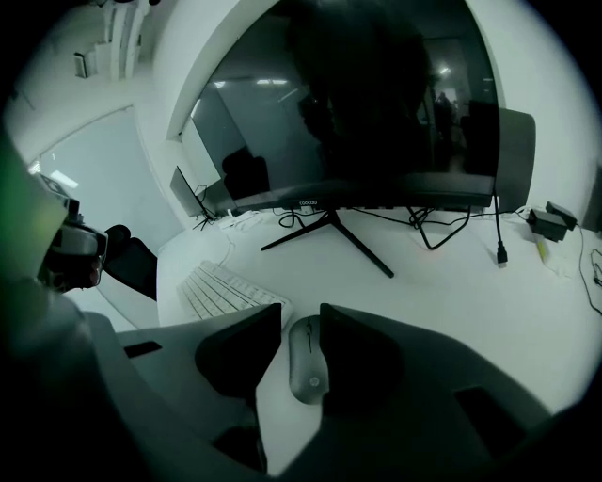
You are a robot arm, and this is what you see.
> Depth reading at the surface at (323,165)?
[a] 1552 millimetres
[b] 420 millimetres
[c] 807 millimetres
[d] 218 millimetres
[d]
> closer one? the surface at (407,284) / the surface at (217,209)
[a] the surface at (407,284)
[b] the surface at (217,209)
[a]
> Is the surface at (303,236) nearer the camera than the surface at (238,124), or is it the reverse?
[a] the surface at (303,236)
[b] the surface at (238,124)
[b]
> Is the gap between the camera and the surface at (302,219) smaller than 640 millimetres?
[a] Yes
[b] No
[a]
> Where along the depth axis is the surface at (289,142), counting from the camera?
[a] 220 millimetres
[b] 108 millimetres
[c] 26 millimetres
[d] 53 millimetres
[a]
